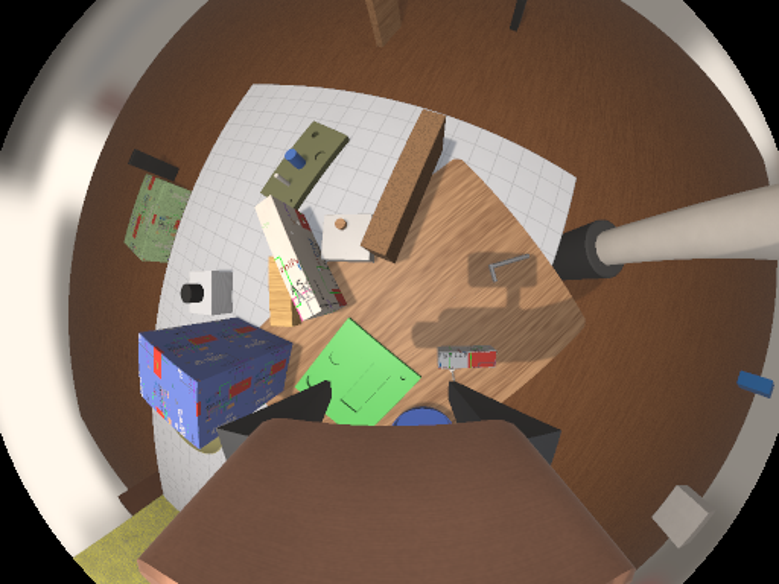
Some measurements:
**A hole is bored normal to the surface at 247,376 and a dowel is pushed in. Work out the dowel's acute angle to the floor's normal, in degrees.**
90

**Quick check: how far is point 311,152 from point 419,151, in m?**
0.19

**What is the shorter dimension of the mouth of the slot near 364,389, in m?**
0.03

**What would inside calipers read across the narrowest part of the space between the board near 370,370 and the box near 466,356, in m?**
0.03

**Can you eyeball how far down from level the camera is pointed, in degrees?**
82

